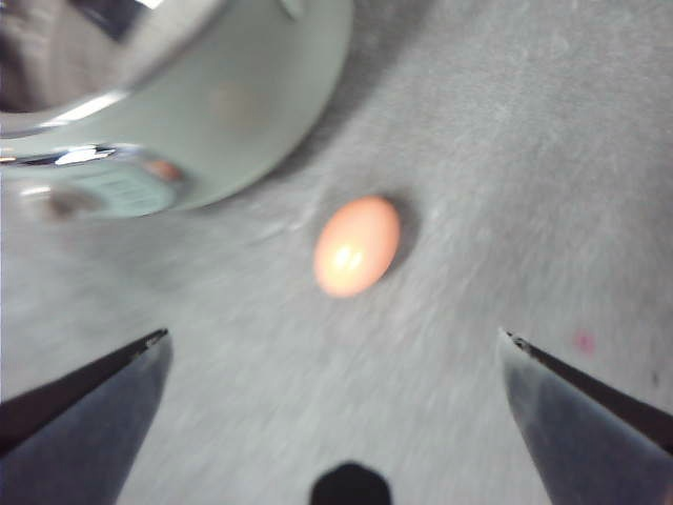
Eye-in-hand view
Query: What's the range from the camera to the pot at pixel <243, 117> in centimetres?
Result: 24.1 centimeters
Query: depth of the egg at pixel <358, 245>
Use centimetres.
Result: 26.0 centimeters
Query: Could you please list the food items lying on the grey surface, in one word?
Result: Egg
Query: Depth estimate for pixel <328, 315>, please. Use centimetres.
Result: 29.1 centimeters
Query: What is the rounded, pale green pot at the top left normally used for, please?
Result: It is normally used for cooking food.
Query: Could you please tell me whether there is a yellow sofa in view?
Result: No, there is no yellow sofa in view.
